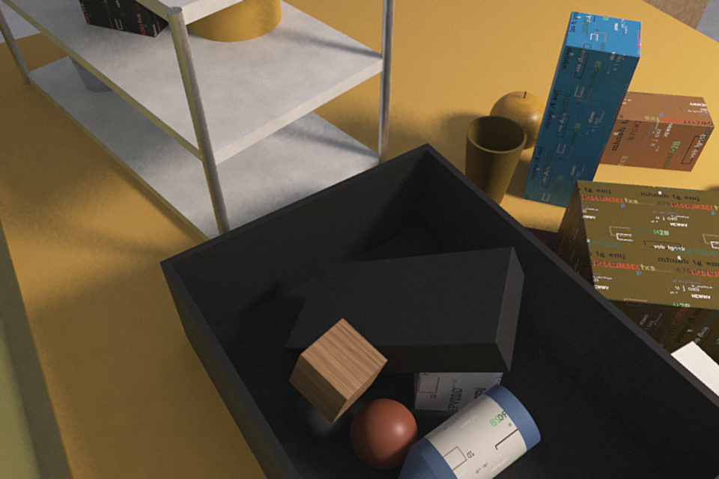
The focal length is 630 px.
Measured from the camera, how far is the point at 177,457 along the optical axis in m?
0.56

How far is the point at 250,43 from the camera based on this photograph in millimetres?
721

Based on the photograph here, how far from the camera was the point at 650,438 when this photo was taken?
1.788 feet

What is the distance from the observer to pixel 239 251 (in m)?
0.59

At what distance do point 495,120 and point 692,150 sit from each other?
268 mm

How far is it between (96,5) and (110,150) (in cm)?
18.2

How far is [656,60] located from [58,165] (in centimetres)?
90.2

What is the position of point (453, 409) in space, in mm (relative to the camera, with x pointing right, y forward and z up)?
(88, 583, -158)

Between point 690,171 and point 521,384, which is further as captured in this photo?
point 690,171

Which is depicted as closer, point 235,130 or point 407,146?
point 235,130

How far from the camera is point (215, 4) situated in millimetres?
503

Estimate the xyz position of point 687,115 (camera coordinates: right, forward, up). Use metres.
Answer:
(0.407, 0.776, 0.154)

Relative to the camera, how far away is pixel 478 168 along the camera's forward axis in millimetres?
720

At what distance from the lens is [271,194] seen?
765 millimetres

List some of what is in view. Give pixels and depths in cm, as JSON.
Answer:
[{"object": "ball", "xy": [383, 433], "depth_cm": 51.3}, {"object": "cup", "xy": [491, 163], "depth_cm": 70.5}]

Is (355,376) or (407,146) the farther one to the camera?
(407,146)

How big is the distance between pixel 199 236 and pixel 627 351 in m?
0.47

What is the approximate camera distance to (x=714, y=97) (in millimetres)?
928
